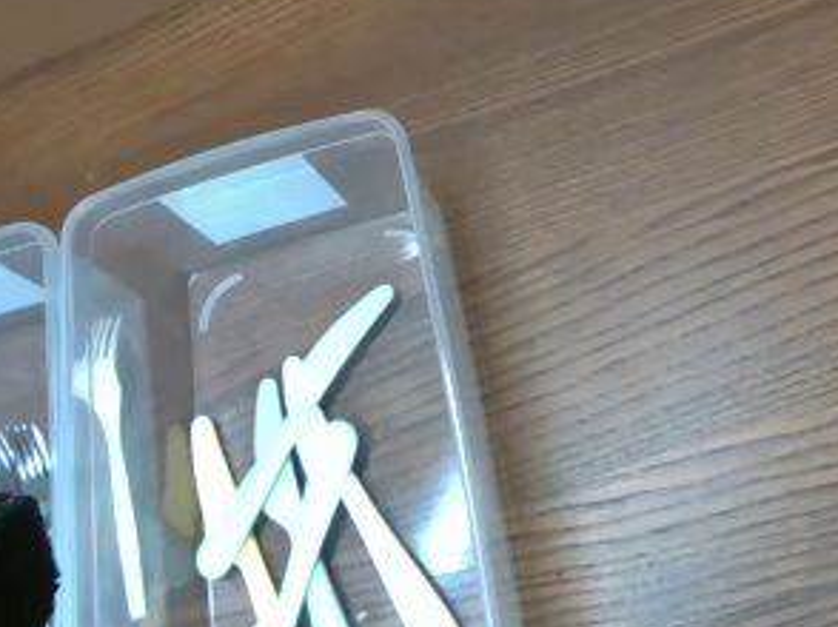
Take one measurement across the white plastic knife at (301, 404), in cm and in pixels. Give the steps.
Real size: about 16.9 cm
Edges: (201, 570), (373, 288)
Apparent size = sqrt((373 - 201)^2 + (570 - 288)^2) = 330 px
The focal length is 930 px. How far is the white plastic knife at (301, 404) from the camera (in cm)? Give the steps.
Depth = focal length * real size / apparent size = 930 * 16.9 / 330 = 47.6 cm
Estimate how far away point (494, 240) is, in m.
0.507
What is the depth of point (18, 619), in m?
0.089
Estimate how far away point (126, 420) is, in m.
0.511
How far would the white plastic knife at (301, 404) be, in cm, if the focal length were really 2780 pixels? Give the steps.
Depth = focal length * real size / apparent size = 2780 * 16.9 / 330 = 142.4 cm
